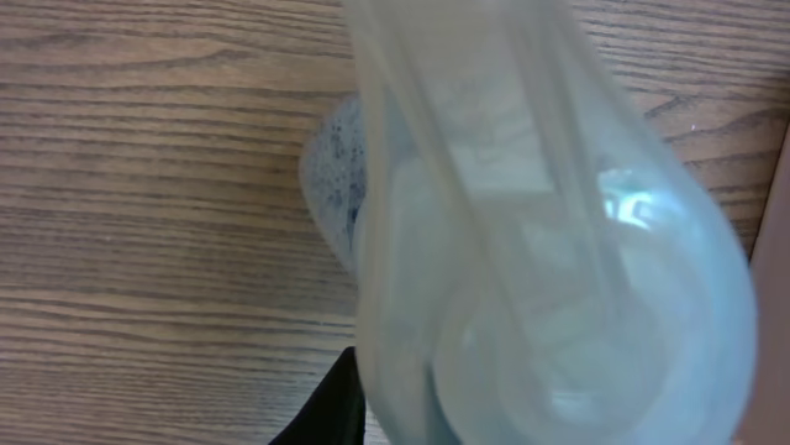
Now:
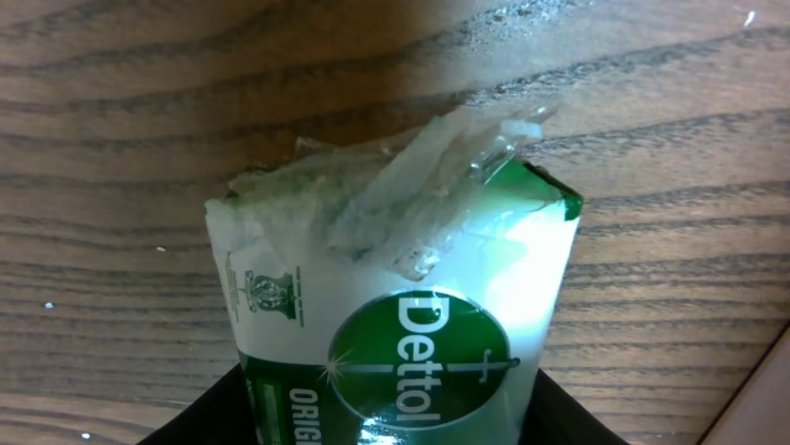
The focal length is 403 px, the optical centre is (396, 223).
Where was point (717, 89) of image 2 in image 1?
[693, 151]
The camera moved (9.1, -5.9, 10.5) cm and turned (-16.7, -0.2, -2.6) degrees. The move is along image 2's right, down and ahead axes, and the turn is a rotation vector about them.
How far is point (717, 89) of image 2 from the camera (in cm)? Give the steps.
In image 1: (693, 151)
Lens distortion: small
Without the rotation = (693, 151) rotated by (16.7, 0.2, 2.6) degrees = (730, 35)
Shift in y = 35 − 89 = -54 px
Pixels from centre = 35 − 223 = -188 px
Depth = (focal length × move down − pixels from centre × move ahead) / shift = (403 × (-5.9) − (-188) × 10.5) / (-54) = (-2377.7 − (-1974)) / (-54) = -403.7 / (-54) = 7.5 cm
